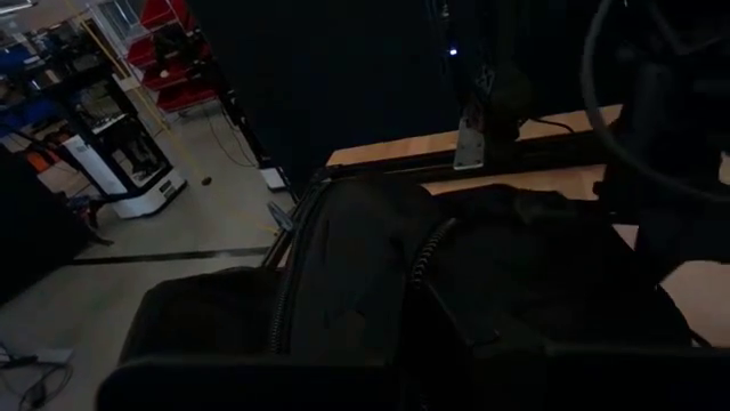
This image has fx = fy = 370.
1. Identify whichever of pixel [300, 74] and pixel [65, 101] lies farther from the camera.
Pixel [65, 101]
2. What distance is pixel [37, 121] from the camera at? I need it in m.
3.13 metres
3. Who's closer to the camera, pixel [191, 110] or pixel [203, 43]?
Pixel [203, 43]
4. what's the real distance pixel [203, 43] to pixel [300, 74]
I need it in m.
1.25 metres
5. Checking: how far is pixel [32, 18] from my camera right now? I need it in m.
4.01 metres
